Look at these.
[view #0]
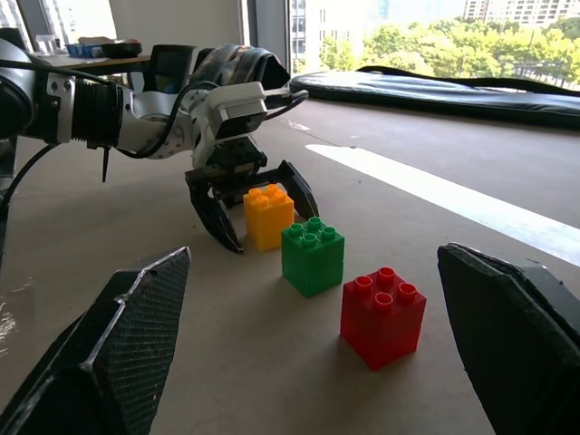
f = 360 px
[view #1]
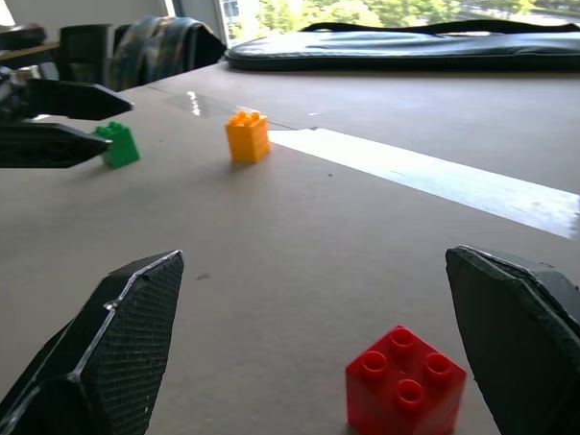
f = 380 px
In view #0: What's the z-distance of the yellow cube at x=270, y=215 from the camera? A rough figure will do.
Maybe 27 cm.
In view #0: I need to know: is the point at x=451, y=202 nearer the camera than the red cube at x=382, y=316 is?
no
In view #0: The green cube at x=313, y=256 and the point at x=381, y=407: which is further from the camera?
My answer is the green cube at x=313, y=256.
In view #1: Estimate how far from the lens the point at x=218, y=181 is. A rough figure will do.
Roughly 35 cm.
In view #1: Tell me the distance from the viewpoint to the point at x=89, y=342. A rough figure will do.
About 6 cm.
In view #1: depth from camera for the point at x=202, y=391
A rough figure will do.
The point at x=202, y=391 sits about 17 cm away.
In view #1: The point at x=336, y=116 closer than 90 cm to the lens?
yes
